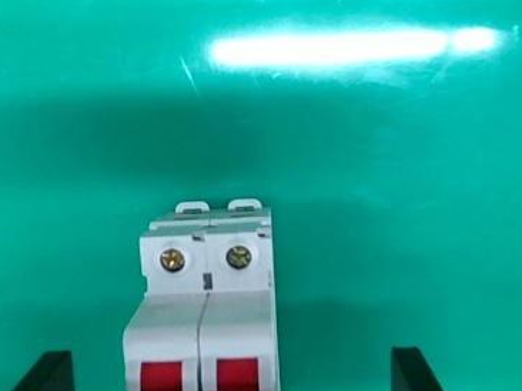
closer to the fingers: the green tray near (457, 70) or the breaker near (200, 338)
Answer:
the breaker
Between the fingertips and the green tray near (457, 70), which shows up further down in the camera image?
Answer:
the fingertips
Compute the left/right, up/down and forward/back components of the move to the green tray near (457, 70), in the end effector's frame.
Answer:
right 7.4 cm, up 8.6 cm, forward 2.9 cm
